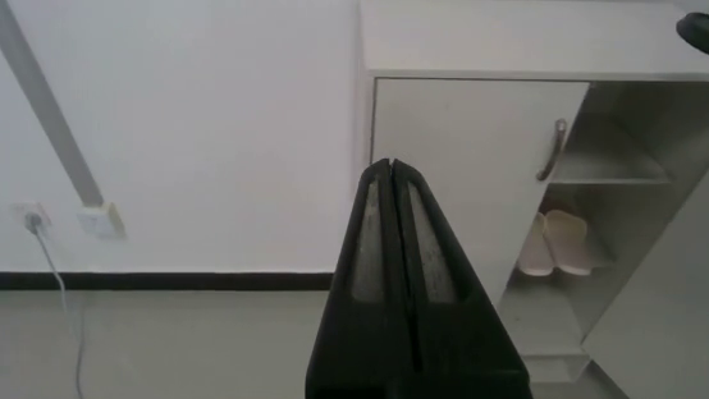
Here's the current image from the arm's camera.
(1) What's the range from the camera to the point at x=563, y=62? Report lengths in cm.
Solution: I'd say 38.9cm.
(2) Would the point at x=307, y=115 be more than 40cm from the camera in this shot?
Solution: yes
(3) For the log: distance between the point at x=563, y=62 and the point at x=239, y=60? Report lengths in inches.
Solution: Roughly 17.0in.
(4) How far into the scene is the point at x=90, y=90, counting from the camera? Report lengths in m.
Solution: Roughly 0.632m from the viewpoint.
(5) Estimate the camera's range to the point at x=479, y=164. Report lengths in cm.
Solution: I'd say 44.2cm.
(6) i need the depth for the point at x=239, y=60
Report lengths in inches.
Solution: Its depth is about 24.0in.
